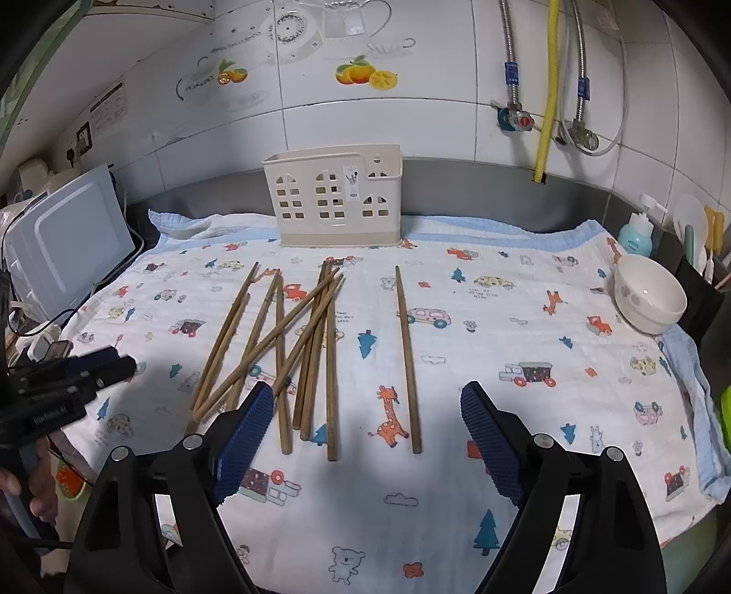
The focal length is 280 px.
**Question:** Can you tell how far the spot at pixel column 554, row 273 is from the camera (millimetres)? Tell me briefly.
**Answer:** 335 mm, roughly.

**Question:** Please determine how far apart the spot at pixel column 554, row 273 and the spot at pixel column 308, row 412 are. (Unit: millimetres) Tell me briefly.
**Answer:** Somewhere around 366 mm.

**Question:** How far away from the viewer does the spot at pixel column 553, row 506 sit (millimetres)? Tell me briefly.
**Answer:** I'd say 44 mm.

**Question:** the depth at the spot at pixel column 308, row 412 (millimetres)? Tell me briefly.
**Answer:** Roughly 205 mm from the viewpoint.

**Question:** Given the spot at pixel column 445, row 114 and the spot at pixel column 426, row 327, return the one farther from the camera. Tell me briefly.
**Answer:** The spot at pixel column 445, row 114, by depth.

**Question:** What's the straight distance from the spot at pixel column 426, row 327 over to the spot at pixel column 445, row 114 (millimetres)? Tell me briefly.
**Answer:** 361 mm or so.

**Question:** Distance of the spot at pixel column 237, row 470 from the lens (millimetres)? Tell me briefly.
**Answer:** 71 mm.

